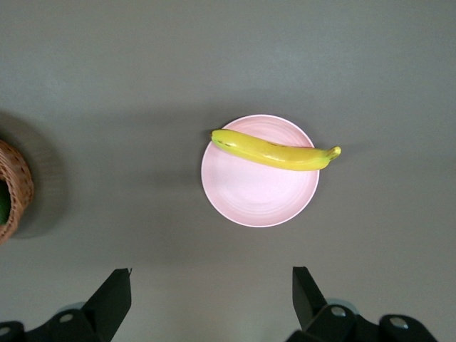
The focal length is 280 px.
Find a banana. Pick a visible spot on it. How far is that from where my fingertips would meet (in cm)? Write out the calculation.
Where the fingertips would meet: pixel (211, 272), depth ≈ 16.4 cm
Banana: pixel (274, 152), depth ≈ 43.3 cm
Ahead = object depth − fingertip depth = 43.3 − 16.4 = 26.9 cm
Right of the fingertips ≈ 8.1 cm
Down from the fingertips ≈ -9.1 cm
Distance = √(ahead² + right² + down²) = √(26.9² + 8.1² + (-9.1)²) = 29.5 cm
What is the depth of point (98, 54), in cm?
44.6
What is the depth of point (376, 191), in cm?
48.9
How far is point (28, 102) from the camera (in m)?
0.473
